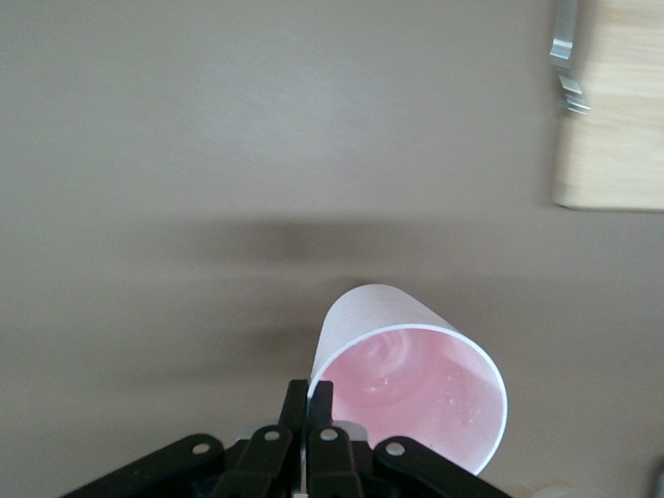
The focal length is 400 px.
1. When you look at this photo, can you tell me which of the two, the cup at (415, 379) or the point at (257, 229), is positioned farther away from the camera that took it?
the point at (257, 229)
